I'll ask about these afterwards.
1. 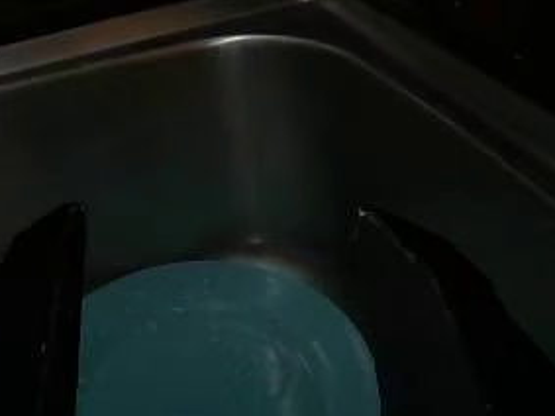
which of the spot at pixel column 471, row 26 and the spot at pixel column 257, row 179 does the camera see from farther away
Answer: Comparing how far the spot at pixel column 471, row 26 and the spot at pixel column 257, row 179 are from the camera, the farther is the spot at pixel column 257, row 179.
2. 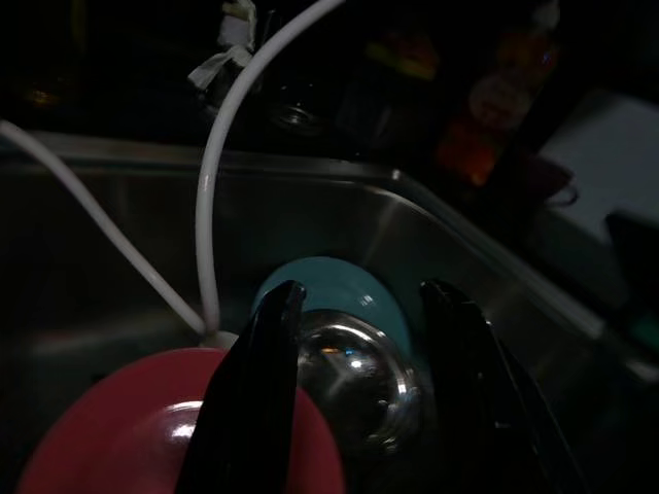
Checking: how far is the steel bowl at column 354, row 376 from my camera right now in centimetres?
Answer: The steel bowl at column 354, row 376 sits 46 cm from the camera.
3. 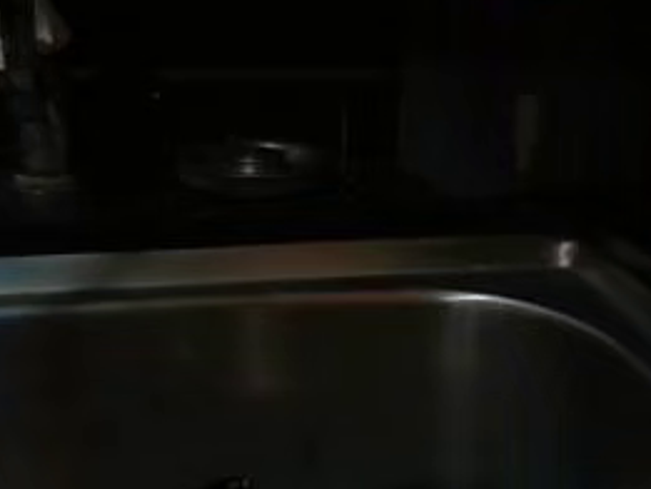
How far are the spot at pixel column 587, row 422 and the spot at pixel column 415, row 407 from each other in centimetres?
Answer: Measured point to point, the spot at pixel column 587, row 422 and the spot at pixel column 415, row 407 are 9 cm apart.
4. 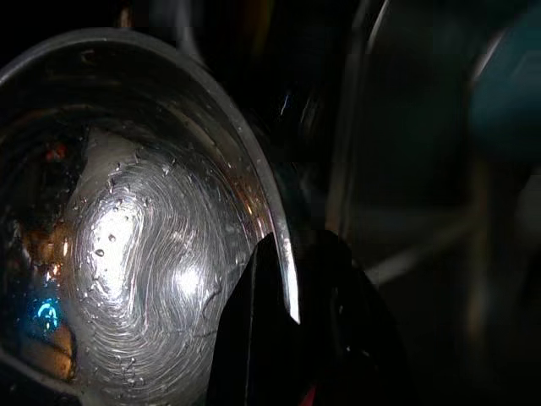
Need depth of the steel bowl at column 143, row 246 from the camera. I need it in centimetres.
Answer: The scene depth at the steel bowl at column 143, row 246 is 14 cm.
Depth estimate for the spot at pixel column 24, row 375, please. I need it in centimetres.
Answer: Relative to the camera, the spot at pixel column 24, row 375 sits at a depth of 15 cm.
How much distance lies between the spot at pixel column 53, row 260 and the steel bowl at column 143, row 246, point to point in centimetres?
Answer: Going straight from the spot at pixel column 53, row 260 to the steel bowl at column 143, row 246 covers 5 cm.
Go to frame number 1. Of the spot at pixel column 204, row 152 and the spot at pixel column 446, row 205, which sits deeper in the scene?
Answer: Between the spot at pixel column 204, row 152 and the spot at pixel column 446, row 205, the one lying at greater depth is the spot at pixel column 204, row 152.
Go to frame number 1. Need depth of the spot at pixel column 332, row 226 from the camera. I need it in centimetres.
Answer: The range from the camera to the spot at pixel column 332, row 226 is 51 cm.
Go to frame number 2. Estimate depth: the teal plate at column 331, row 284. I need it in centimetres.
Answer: From where the picture was taken, the teal plate at column 331, row 284 is about 56 cm away.
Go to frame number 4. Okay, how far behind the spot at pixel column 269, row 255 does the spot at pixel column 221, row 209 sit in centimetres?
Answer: Along the depth axis, the spot at pixel column 221, row 209 lies beyond the spot at pixel column 269, row 255 by 4 cm.
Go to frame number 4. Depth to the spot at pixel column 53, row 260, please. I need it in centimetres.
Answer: The spot at pixel column 53, row 260 sits 15 cm from the camera.
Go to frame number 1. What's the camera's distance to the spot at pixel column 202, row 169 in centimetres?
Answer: The distance between the lens and the spot at pixel column 202, row 169 is 52 cm.
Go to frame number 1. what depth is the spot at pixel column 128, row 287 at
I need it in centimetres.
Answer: Along the camera's viewing axis, the spot at pixel column 128, row 287 is 53 cm out.
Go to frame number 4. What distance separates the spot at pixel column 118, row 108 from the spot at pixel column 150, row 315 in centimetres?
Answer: Taking depth into account, the spot at pixel column 118, row 108 and the spot at pixel column 150, row 315 are 8 cm apart.
